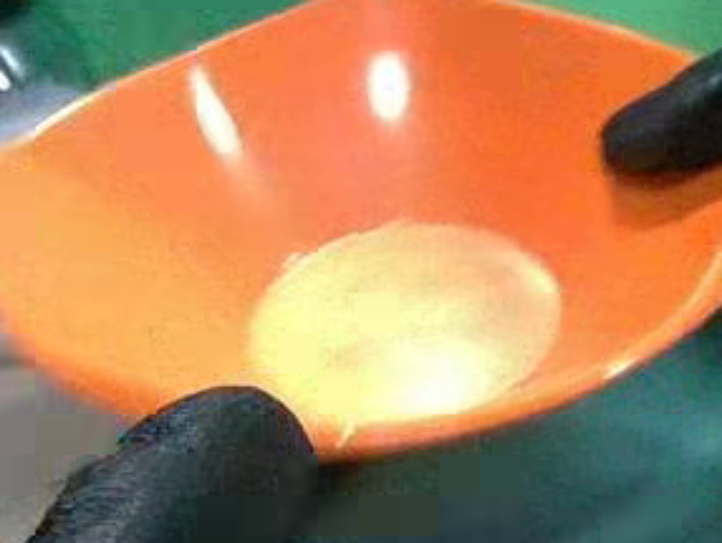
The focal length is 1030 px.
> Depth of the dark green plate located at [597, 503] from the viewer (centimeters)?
28.5 centimeters
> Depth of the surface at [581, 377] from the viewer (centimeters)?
17.5 centimeters
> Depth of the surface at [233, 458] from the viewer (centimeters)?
8.4 centimeters
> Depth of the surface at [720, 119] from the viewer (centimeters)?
24.0 centimeters
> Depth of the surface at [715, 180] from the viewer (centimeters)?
24.8 centimeters
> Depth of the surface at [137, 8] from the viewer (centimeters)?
50.0 centimeters
